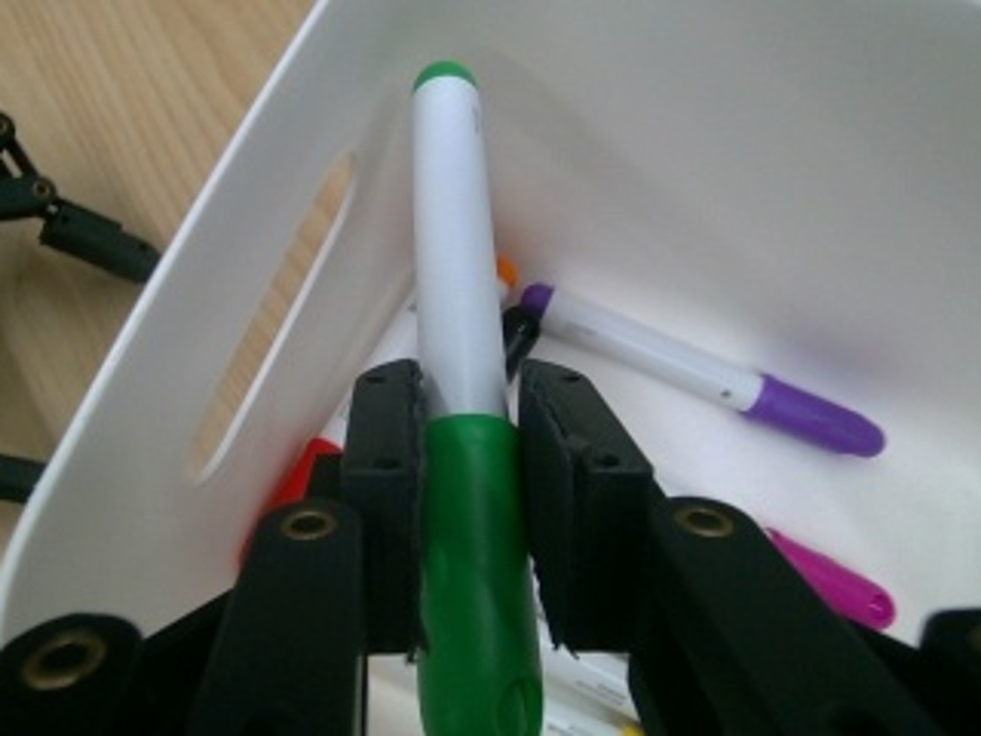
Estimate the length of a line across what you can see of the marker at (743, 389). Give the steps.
True size ≈ 13.7 cm
Endpoints: (521, 299), (881, 446)
Size in pixels = √((881 - 521)² + (446 - 299)²) = 389 px
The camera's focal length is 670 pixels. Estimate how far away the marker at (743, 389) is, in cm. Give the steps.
Distance = focal length × true size / size in pixels = 670 × 13.7 / 389 = 23.6 cm
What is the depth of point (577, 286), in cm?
25.3
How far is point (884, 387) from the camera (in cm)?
23.3
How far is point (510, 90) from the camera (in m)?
0.178
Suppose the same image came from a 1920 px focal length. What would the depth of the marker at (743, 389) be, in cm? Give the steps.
Distance = focal length × true size / size in pixels = 1920 × 13.7 / 389 = 67.6 cm
